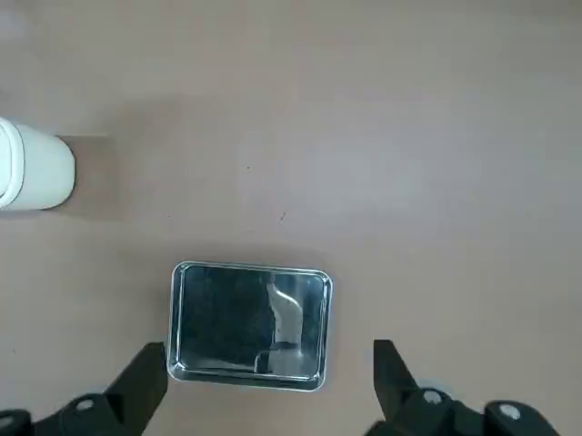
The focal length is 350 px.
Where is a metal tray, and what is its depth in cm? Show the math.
Location: (249, 322)
Edge pixels: (170, 318), (326, 331)
Size in the image = √((326 − 170)² + (331 − 318)²) = 157 px
Real size ≈ 26.2 cm
Depth = focal length × real size / size in the image = 350 × 26.2 / 157 = 58.4 cm
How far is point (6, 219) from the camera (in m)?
0.599
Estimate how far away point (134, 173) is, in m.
0.592
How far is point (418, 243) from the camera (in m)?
0.583
